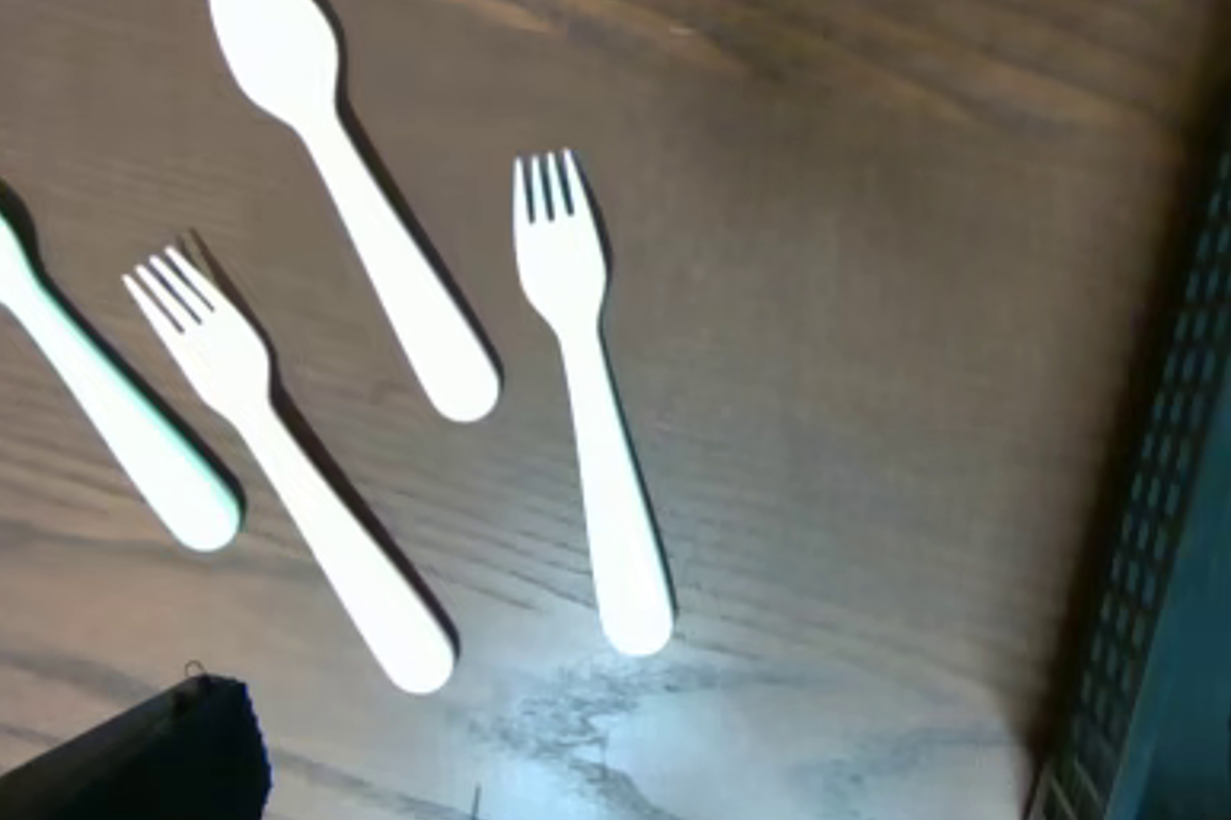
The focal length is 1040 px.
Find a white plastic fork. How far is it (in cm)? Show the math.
Position in the image: (215, 339)
Edge pixels: (156, 257), (443, 683)
Apparent size = √((443 - 156)² + (683 - 257)²) = 514 px
True size ≈ 16.4 cm
Distance = focal length × true size / apparent size = 1040 × 16.4 / 514 = 33.2 cm
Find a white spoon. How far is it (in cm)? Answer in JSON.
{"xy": [279, 36], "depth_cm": 32.2}
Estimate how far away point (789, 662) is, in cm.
33.0
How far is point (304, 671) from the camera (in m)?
0.333
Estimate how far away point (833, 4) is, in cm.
32.7
